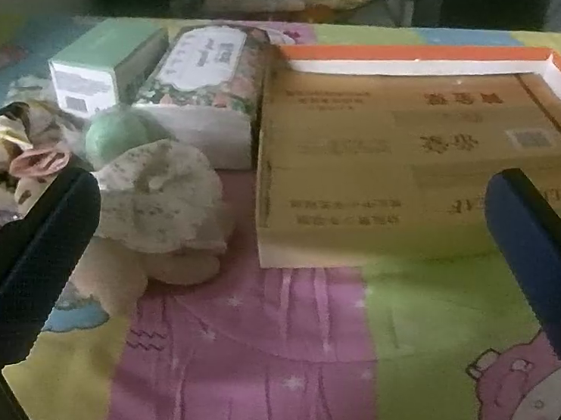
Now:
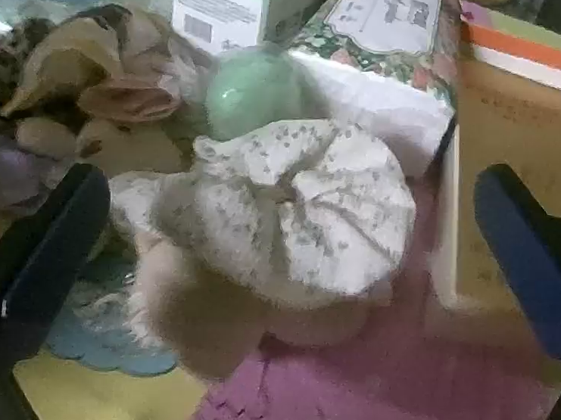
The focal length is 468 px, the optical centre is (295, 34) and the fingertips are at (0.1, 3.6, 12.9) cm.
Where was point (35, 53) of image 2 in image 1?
out of view
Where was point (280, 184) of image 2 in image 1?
[137, 186]
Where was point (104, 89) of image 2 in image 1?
[23, 158]
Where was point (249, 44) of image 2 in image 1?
[109, 106]
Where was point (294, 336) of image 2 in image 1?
[170, 277]
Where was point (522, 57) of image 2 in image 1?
[334, 58]
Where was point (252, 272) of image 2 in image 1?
[124, 235]
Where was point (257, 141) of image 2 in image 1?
[117, 164]
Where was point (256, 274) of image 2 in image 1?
[127, 235]
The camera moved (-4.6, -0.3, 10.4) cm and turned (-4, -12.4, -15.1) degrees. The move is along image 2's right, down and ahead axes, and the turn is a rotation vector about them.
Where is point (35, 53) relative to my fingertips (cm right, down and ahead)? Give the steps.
In image 1: out of view, so can't triangulate
Estimated depth: about 18.5 cm
Right of the camera: about -11.6 cm
Down from the camera: about 0.8 cm
Offset = (right, down, depth) - fingertips = (-11.6, 0.8, 18.5) - (0.1, 3.6, 12.9) = (-11.7, -2.8, 5.6) cm
If I closed now, would that point be between the fingertips? no
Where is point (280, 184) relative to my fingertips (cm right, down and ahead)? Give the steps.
In image 1: (137, 186)
Lens distortion: too large to triangulate
Estimated depth: about 15.2 cm
Right of the camera: about -0.5 cm
Down from the camera: about 5.1 cm
Offset = (right, down, depth) - fingertips = (-0.5, 5.1, 15.2) - (0.1, 3.6, 12.9) = (-0.6, 1.5, 2.3) cm
If I closed now, would that point be between the fingertips? no
